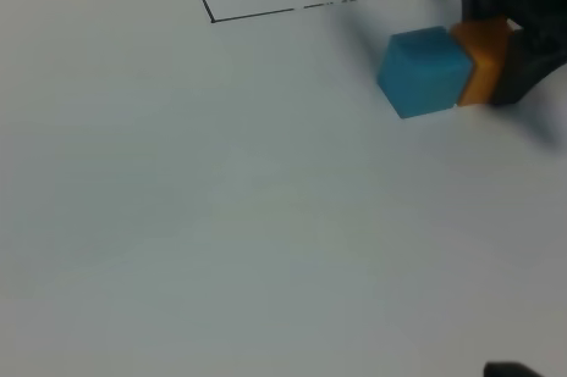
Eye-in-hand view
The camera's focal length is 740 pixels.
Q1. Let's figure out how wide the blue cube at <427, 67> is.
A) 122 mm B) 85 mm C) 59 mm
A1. C

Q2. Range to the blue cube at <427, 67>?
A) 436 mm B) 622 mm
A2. A

